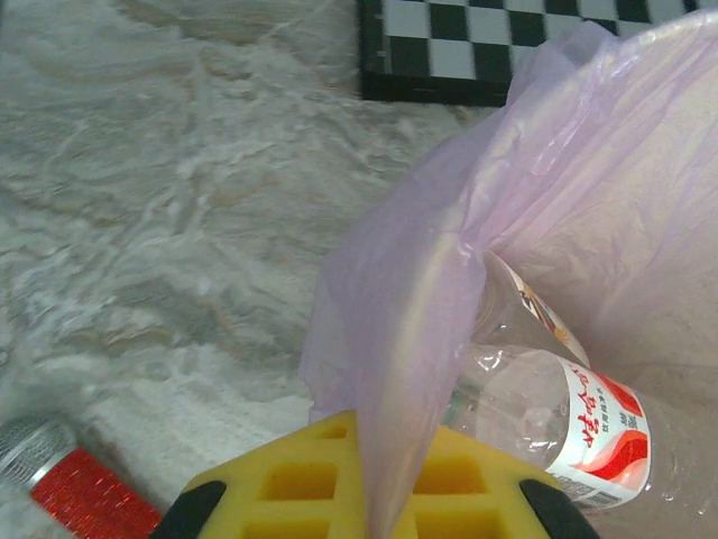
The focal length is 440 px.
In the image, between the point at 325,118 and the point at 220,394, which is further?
the point at 325,118

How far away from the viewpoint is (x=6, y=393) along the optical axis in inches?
12.93

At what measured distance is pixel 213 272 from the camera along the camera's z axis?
370 millimetres

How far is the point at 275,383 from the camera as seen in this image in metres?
0.357

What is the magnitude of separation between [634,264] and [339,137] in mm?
283

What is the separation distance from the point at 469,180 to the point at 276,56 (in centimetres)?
39.8

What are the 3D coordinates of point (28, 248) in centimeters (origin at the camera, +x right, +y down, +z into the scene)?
(-27.3, -1.7, 35.3)

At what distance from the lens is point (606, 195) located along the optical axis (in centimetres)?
17.1

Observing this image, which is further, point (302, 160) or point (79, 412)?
point (302, 160)

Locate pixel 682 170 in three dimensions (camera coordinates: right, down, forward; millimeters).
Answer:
(117, -37, 159)

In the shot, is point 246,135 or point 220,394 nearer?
point 220,394

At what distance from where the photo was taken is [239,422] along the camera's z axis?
0.347 m

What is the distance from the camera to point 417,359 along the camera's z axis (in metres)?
0.071

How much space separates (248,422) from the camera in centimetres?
34.7

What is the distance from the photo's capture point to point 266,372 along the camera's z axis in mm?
358

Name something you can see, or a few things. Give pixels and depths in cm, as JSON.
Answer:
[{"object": "red-labelled bottle", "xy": [589, 421], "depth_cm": 19.3}]

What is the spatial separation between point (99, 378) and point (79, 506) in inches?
3.56

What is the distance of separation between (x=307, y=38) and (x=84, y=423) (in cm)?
39.2
